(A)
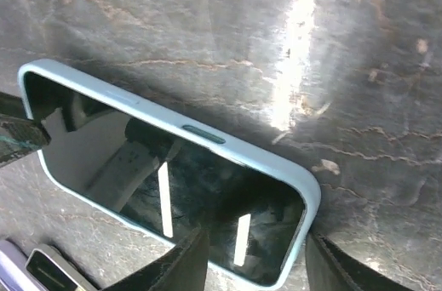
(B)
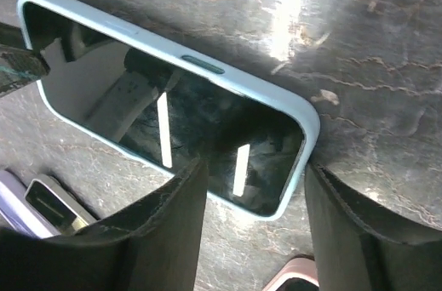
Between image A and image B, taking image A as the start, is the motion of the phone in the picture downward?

no

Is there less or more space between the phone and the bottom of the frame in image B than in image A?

more

